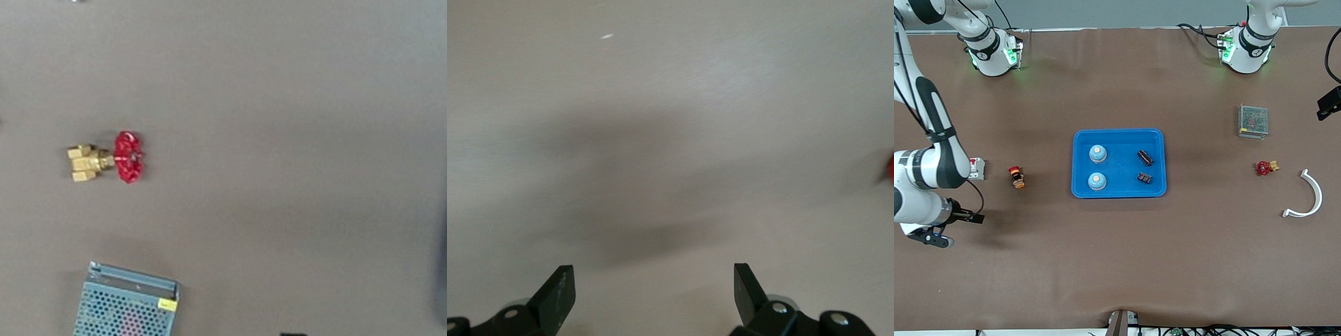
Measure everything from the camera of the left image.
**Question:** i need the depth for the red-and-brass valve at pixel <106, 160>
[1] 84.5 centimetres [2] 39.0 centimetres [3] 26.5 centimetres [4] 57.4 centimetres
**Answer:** [4] 57.4 centimetres

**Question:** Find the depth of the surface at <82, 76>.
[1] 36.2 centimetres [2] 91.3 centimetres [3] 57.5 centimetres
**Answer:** [3] 57.5 centimetres

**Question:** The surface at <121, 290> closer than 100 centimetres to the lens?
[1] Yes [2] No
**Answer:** [1] Yes

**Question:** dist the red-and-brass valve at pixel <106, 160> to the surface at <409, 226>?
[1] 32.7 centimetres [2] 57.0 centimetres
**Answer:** [1] 32.7 centimetres

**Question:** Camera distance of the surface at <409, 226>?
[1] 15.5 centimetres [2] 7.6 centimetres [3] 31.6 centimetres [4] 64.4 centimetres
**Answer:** [4] 64.4 centimetres

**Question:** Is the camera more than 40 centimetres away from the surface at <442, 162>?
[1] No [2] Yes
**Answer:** [2] Yes

